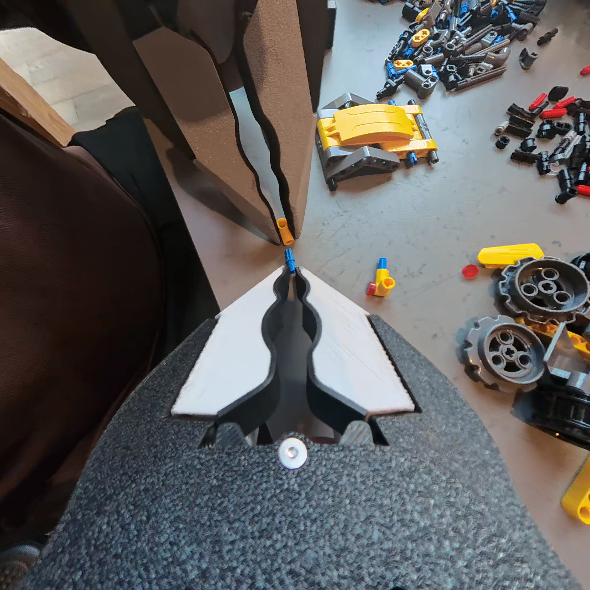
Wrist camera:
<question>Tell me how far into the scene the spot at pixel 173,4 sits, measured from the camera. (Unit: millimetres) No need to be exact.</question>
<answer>Roughly 88 mm</answer>
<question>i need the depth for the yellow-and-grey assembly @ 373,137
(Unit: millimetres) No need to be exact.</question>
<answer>Roughly 162 mm</answer>
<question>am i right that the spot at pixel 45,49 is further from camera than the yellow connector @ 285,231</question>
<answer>Yes</answer>
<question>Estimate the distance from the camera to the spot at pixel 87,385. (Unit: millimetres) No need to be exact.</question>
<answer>Roughly 172 mm</answer>
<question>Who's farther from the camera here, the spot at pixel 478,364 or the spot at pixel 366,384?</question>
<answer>The spot at pixel 478,364</answer>
